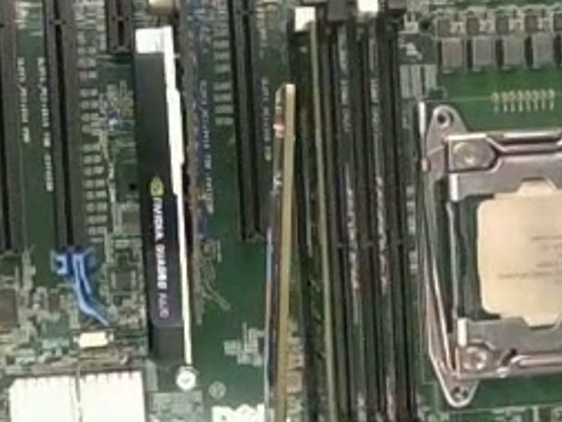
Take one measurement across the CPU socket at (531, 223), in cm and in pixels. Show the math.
Actual size: about 8.2 cm
Edge pixels: (525, 131), (542, 371)
Size in pixels = sqrt((542 - 525)^2 + (371 - 131)^2) = 241 px
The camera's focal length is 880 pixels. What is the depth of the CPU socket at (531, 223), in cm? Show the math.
Distance from the camera = focal length * actual size / size in pixels = 880 * 8.2 / 241 = 29.9 cm
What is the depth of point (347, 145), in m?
0.299
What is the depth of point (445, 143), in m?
0.299
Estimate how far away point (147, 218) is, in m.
0.229
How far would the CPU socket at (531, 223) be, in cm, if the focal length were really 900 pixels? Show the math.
Distance from the camera = focal length * actual size / size in pixels = 900 * 8.2 / 241 = 30.6 cm
